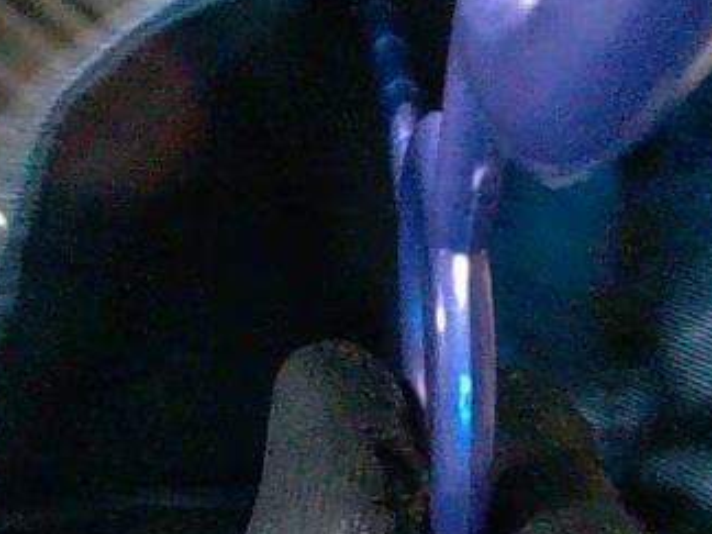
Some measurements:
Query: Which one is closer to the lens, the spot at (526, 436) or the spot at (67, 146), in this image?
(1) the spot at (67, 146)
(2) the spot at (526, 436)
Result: (2) the spot at (526, 436)
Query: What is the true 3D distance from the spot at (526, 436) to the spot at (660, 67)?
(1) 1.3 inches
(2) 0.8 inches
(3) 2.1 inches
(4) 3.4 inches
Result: (1) 1.3 inches
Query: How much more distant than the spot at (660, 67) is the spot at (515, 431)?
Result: 0.9 inches
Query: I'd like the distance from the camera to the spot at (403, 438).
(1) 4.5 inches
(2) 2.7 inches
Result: (2) 2.7 inches
